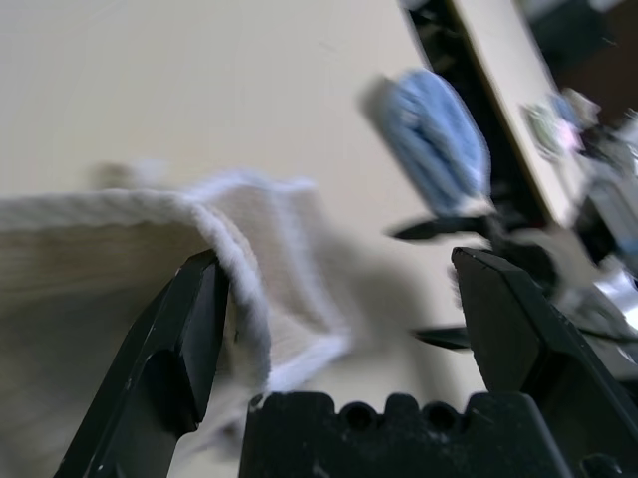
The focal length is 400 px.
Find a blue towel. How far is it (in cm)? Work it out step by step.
Pixel: (435, 138)
Endpoints: (400, 82), (472, 197)
Size in pixels = sqrt((472 - 400)^2 + (197 - 82)^2) = 136 px
Physical size: about 14.9 cm
Depth = focal length * physical size / size in pixels = 400 * 14.9 / 136 = 43.8 cm
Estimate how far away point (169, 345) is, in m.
0.077
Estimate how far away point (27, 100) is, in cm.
18.8
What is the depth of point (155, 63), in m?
0.245
